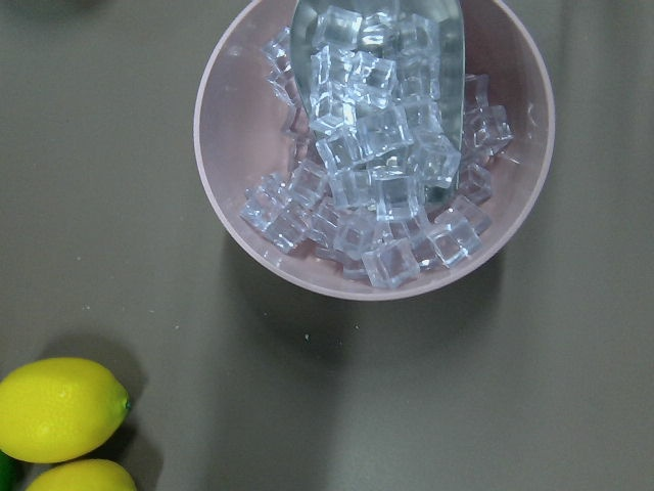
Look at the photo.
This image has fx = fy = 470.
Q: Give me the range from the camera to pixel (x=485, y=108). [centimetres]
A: approximately 31.0 centimetres
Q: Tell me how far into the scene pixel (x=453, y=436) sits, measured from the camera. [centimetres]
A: approximately 33.7 centimetres
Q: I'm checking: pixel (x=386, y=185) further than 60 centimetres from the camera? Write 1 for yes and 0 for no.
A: 0
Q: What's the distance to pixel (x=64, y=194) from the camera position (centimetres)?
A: approximately 39.1 centimetres
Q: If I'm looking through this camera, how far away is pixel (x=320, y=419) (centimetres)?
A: approximately 34.8 centimetres
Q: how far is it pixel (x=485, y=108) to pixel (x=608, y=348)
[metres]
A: approximately 0.190 metres
